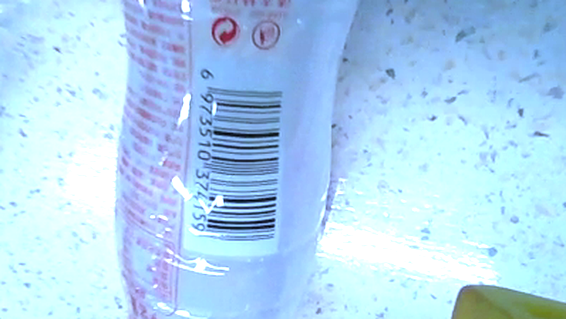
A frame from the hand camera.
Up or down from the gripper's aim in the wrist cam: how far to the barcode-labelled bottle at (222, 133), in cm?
Up 1.6cm
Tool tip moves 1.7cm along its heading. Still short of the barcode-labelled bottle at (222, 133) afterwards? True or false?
True
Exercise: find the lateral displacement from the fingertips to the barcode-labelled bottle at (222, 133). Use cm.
Right 0.3cm
